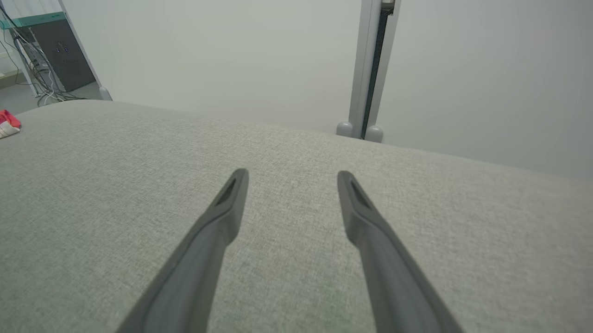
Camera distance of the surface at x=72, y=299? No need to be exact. It's about 0.12m away.
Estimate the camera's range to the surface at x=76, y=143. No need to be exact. Approximately 0.27m.
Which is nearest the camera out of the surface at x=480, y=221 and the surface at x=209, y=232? The surface at x=209, y=232, I think.
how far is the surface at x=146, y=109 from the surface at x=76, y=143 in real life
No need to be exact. Straight line: 0.13m.
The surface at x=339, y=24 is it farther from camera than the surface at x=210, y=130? yes
